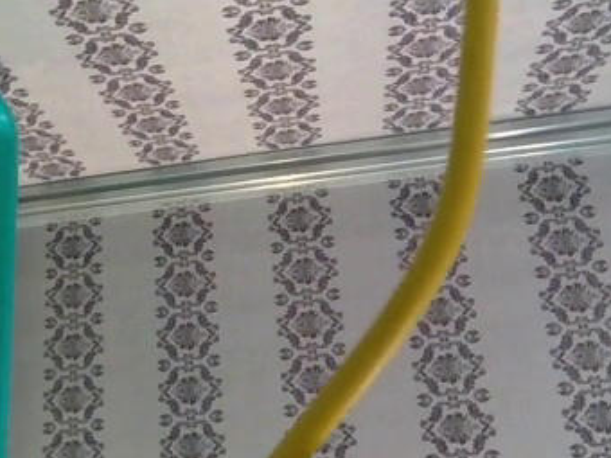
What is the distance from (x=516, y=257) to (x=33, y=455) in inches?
21.90

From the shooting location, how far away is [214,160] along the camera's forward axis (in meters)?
0.800

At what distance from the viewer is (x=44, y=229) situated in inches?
32.25

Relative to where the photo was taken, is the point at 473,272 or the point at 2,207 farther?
the point at 473,272

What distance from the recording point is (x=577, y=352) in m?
0.729

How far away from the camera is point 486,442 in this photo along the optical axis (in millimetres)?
705

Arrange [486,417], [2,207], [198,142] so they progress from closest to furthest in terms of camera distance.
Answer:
[2,207] → [486,417] → [198,142]

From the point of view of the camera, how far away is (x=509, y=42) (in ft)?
2.199

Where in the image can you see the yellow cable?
[358, 360]

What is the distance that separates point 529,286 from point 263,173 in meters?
0.303

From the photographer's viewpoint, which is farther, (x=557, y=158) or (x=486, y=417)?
(x=557, y=158)

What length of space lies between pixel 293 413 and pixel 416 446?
0.124 m

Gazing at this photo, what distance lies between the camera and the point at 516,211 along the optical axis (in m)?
0.786

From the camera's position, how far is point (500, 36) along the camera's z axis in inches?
26.00

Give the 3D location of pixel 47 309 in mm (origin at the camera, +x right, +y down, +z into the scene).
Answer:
(-298, 93, 783)

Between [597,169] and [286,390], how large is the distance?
0.401m

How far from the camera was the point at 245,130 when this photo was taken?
75.2 cm

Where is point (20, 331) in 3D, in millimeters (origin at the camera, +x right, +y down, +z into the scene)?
(-328, 118, 776)
